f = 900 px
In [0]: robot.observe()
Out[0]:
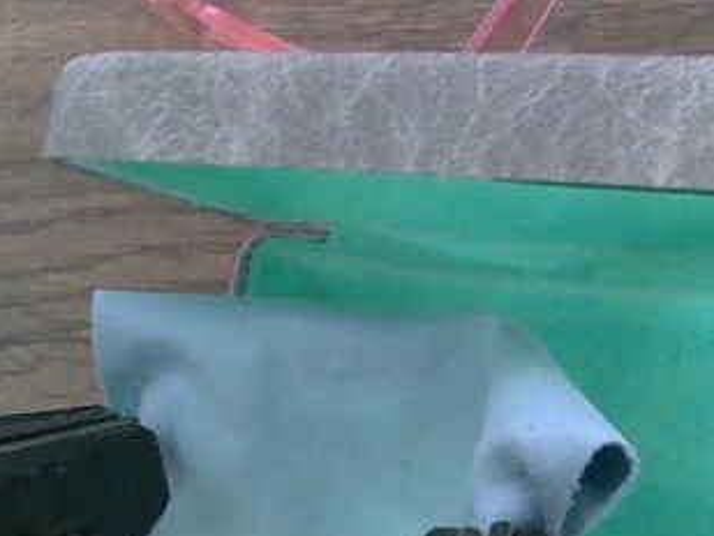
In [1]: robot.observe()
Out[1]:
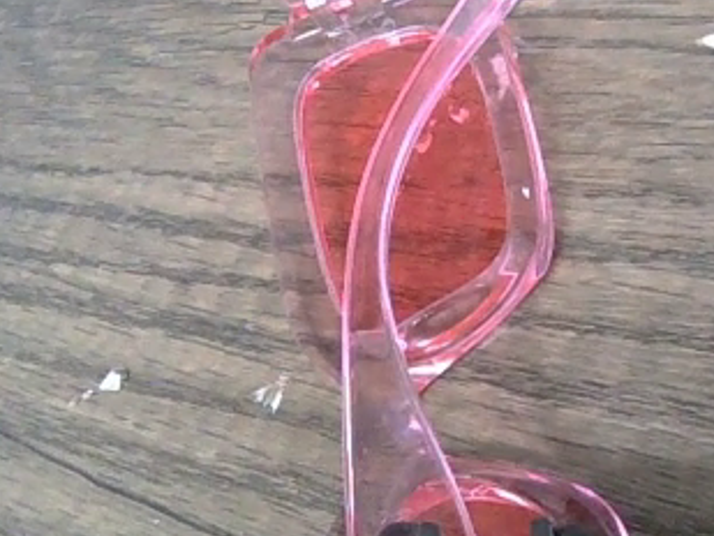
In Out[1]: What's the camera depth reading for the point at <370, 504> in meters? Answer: roughly 0.128 m
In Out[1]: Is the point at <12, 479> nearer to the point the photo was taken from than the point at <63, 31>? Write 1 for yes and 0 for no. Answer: 1
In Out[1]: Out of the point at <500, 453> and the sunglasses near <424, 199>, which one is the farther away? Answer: the sunglasses near <424, 199>
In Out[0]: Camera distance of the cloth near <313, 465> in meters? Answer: roughly 0.141 m
